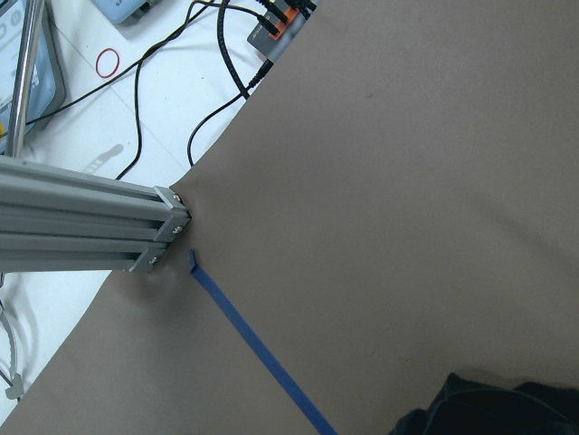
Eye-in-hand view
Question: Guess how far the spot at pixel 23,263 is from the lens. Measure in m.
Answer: roughly 0.248 m

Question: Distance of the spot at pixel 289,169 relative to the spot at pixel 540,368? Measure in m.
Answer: roughly 0.197 m

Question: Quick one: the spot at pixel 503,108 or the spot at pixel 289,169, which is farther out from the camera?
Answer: the spot at pixel 289,169

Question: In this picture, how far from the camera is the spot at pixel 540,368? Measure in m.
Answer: roughly 0.226 m

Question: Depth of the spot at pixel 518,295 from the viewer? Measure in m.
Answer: roughly 0.234 m

